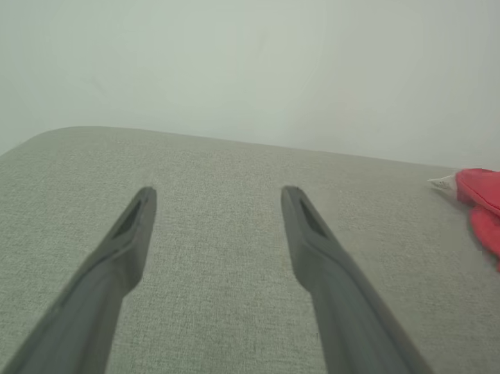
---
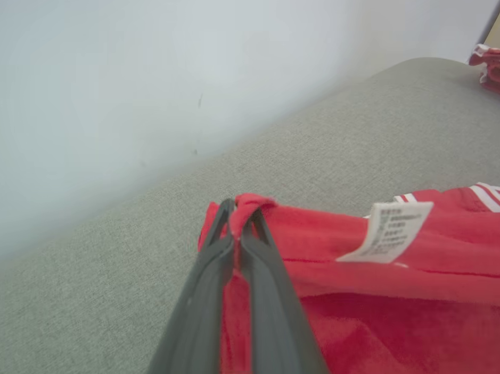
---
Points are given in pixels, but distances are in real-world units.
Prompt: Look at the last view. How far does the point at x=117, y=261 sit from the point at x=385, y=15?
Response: 71.9 centimeters

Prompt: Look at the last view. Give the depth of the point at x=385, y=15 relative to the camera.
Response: 59.0 centimeters

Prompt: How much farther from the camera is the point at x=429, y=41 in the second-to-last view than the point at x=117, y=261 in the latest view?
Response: 38.2 centimeters

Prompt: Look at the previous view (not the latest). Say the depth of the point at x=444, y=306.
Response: 25.2 centimeters

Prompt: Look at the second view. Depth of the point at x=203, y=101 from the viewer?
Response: 41.7 centimeters

